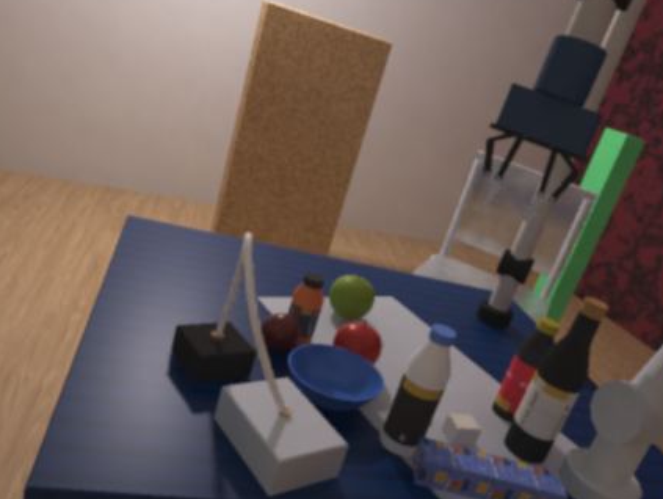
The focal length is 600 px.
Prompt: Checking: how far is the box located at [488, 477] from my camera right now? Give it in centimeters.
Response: 66.9

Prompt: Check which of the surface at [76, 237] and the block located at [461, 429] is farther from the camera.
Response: surface at [76, 237]

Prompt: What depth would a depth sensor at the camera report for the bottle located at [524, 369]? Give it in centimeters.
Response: 84.0

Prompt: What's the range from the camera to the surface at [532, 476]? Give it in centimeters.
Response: 69.2

